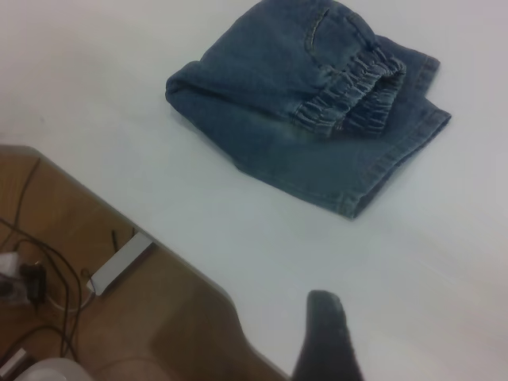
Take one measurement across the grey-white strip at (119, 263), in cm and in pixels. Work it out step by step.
Physical size ≈ 6.1 cm
Endpoints: (112, 256), (126, 271)
Size in the image = √((126 - 112)² + (271 - 256)²) = 21 px
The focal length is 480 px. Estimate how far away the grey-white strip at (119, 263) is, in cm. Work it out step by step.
Distance from the camera = focal length × physical size / size in the image = 480 × 6.1 / 21 = 139.4 cm
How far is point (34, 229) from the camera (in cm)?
150.7
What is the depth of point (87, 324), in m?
1.322
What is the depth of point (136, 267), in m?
1.401
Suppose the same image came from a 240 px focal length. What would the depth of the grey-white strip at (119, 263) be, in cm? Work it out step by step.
Distance from the camera = focal length × physical size / size in the image = 240 × 6.1 / 21 = 69.7 cm
